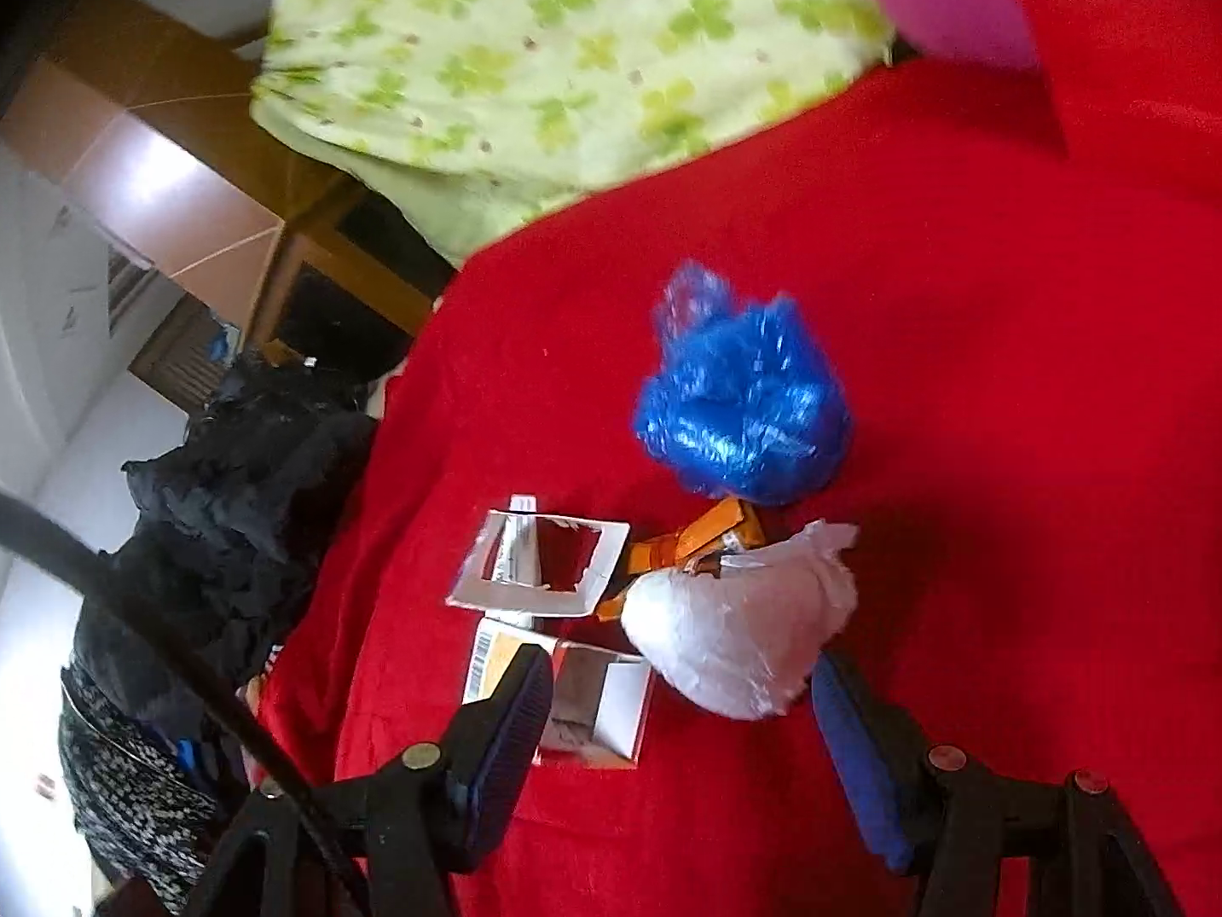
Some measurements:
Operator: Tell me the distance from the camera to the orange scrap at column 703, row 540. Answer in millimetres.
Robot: 196 mm
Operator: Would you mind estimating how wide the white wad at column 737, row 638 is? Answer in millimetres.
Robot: 63 mm
